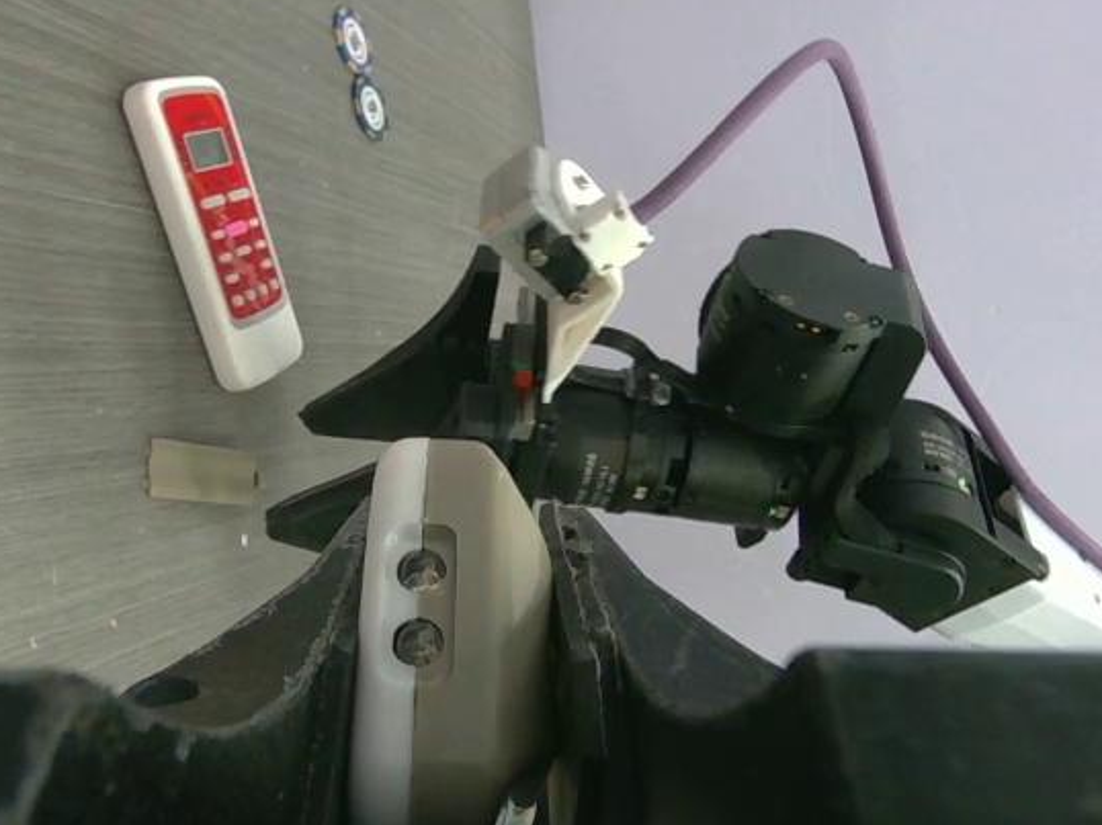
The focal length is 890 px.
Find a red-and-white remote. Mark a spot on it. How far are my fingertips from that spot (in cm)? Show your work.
Where the fingertips would meet: pixel (477, 514), depth ≈ 14.9 cm
Red-and-white remote: pixel (179, 107), depth ≈ 36.4 cm
Ahead = object depth - fingertip depth = 36.4 - 14.9 = 21.5 cm
Right of the fingertips ≈ -12.8 cm
Down from the fingertips ≈ -14.1 cm
Distance = √(ahead² + right² + down²) = √(21.5² + (-12.8)² + (-14.1)²) = 28.7 cm
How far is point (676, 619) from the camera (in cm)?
9.1
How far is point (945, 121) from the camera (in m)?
0.785
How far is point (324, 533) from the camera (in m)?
0.349
